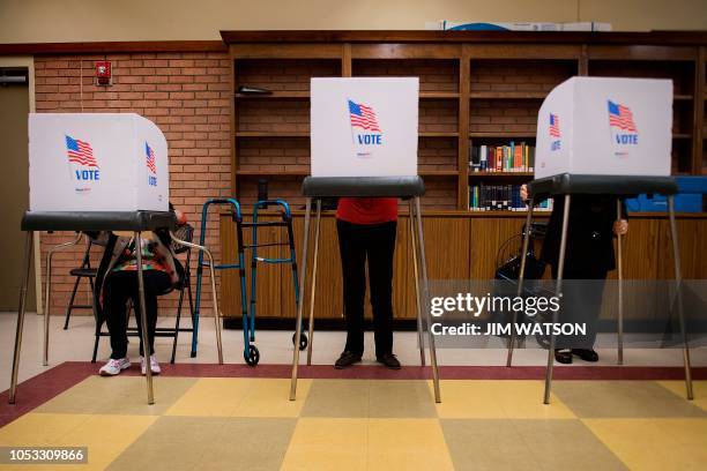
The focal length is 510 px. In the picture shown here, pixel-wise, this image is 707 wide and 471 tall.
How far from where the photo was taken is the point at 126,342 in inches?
110

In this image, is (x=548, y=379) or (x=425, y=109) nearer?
(x=548, y=379)

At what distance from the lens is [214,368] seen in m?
2.86

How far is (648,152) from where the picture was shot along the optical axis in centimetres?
232

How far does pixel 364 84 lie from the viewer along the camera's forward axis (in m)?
2.24

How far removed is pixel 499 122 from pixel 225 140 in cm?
248

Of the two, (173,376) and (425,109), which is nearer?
(173,376)

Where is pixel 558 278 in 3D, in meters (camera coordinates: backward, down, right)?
(-2.27, 0.19, 0.91)

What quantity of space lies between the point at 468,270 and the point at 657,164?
1771mm

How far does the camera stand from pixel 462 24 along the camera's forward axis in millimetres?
4488

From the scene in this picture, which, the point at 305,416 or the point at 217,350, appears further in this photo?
the point at 217,350

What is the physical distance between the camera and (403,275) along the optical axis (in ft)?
12.9

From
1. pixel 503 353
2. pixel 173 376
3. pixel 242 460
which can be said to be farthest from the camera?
pixel 503 353

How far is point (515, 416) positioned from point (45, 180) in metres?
2.27

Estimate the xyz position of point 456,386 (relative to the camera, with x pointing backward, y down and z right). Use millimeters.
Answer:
(-2555, 753, 516)

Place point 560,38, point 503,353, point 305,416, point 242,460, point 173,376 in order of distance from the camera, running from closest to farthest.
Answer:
point 242,460 → point 305,416 → point 173,376 → point 503,353 → point 560,38

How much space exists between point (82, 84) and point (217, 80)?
1.22m

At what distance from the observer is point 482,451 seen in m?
1.83

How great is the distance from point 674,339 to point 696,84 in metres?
2.24

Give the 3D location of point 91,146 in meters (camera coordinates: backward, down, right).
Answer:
(-2.25, -0.39, -1.15)

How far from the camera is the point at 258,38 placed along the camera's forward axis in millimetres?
4203

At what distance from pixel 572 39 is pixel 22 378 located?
455 centimetres

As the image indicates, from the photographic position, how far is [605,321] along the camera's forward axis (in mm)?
3961
